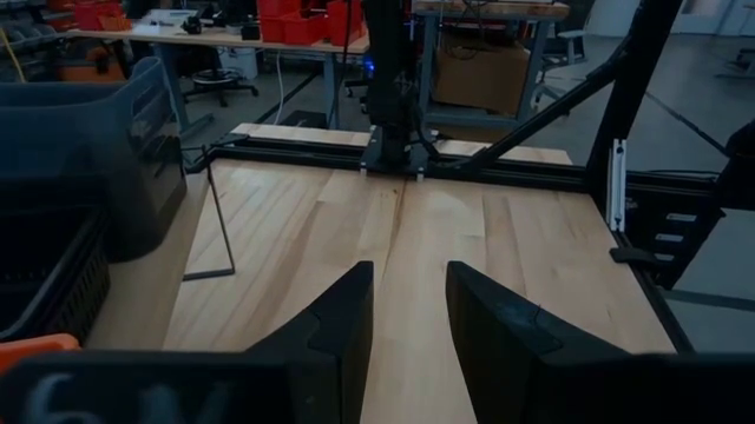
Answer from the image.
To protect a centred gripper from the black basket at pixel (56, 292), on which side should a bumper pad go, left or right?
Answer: left
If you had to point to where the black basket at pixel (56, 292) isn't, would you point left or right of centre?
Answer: right
